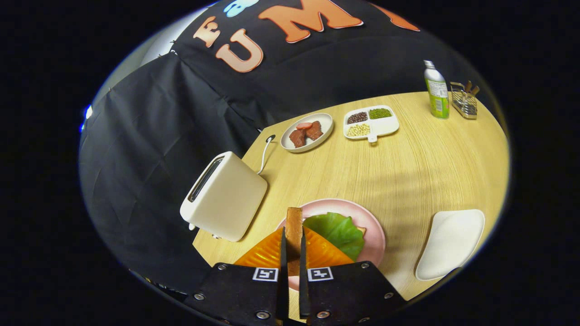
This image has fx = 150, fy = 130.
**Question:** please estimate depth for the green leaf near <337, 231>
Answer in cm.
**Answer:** 19 cm

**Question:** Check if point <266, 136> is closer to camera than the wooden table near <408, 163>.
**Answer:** no

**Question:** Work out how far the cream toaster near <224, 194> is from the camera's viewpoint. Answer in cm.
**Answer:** 30 cm

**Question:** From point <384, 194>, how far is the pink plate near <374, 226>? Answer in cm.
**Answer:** 8 cm

